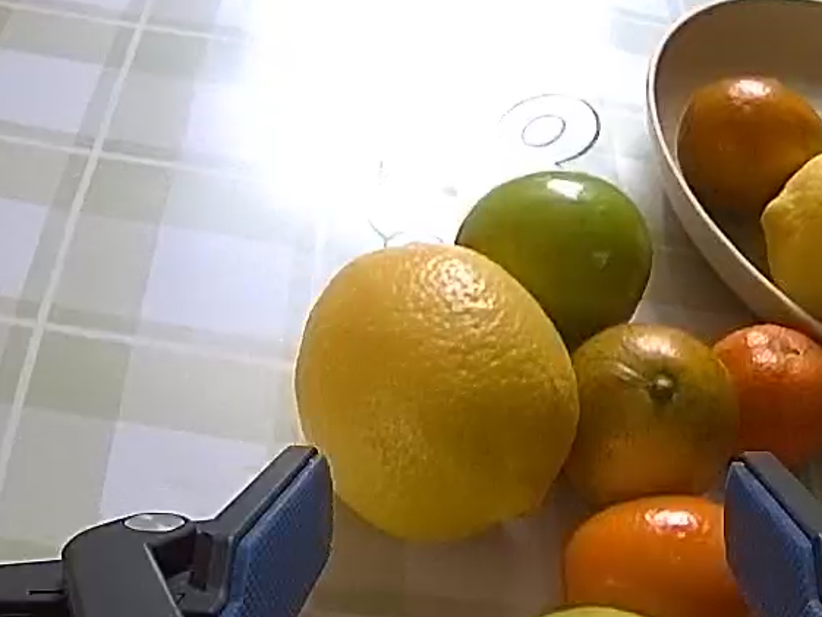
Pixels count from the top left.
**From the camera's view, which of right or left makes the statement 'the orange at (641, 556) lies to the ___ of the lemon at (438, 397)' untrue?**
left

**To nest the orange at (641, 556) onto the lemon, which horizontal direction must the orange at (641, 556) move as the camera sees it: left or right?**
left

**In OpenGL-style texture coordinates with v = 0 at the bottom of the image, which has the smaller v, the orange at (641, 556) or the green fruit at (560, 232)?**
the orange

